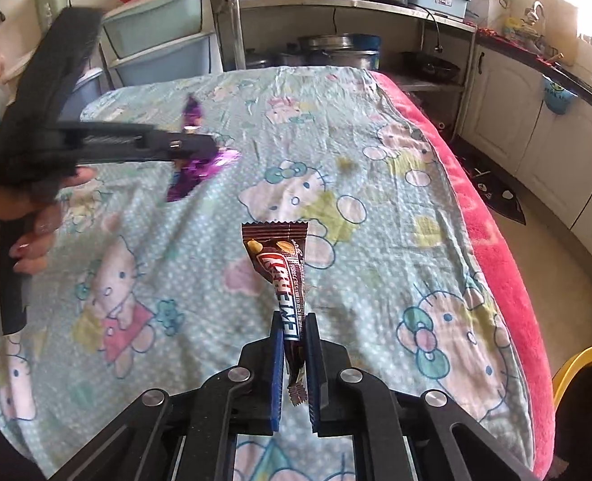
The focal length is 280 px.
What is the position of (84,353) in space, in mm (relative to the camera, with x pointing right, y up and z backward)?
(-160, -83, -149)

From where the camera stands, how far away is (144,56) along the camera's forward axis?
0.580 metres

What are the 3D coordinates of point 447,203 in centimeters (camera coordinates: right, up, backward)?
(14.7, 3.7, -23.9)

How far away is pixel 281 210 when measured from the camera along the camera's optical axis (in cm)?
24.1

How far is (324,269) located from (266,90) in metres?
0.416

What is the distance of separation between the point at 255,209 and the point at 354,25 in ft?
4.430

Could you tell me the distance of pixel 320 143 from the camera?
31.6cm

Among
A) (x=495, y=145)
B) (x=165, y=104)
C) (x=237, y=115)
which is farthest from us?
(x=495, y=145)

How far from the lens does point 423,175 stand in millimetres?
271

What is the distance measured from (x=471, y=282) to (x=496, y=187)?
1.342 m

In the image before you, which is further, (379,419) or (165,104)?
(165,104)

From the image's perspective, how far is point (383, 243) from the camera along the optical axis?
0.704 ft

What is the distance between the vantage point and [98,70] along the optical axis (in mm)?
555

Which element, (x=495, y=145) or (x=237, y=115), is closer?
(x=237, y=115)

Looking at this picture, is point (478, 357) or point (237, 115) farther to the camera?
point (237, 115)

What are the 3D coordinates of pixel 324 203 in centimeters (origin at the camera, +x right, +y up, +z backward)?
(2.5, 3.4, -24.7)

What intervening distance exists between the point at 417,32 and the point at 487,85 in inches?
20.43

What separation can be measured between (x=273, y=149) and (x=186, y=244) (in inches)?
6.19

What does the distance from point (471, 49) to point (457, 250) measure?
1.439 m

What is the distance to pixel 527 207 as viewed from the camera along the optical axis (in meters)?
1.049

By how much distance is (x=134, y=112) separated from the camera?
482 millimetres

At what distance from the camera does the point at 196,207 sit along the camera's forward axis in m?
0.248

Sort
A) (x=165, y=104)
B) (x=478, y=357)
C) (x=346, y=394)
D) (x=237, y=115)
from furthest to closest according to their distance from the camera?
(x=165, y=104) > (x=237, y=115) > (x=478, y=357) > (x=346, y=394)
